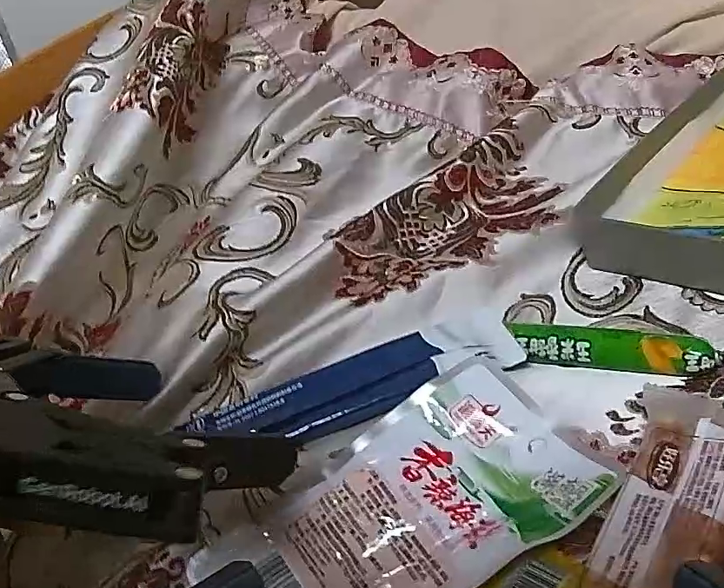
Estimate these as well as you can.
Q1. What's the depth to pixel <653, 201> in inches?
A1. About 14.3 inches.

Q2. camera to pixel <261, 561> distance pls
In inches, please.
A2. Close to 9.2 inches.

Q3. Compare pixel <479, 339> with pixel <501, 186>: which one is closer to the camera?
A3. Pixel <479, 339> is closer to the camera.

Q4. Give me the depth of pixel <696, 485>. In inches, please.
A4. The camera is 6.8 inches from pixel <696, 485>.

Q5. Tell which is farther away: pixel <315, 271> or pixel <649, 266>.
A5. Pixel <315, 271> sits farther back.

Q6. What's the as-the-crow-flies distance from pixel <479, 339> to pixel <261, 561> in inches?
A6. Close to 5.6 inches.

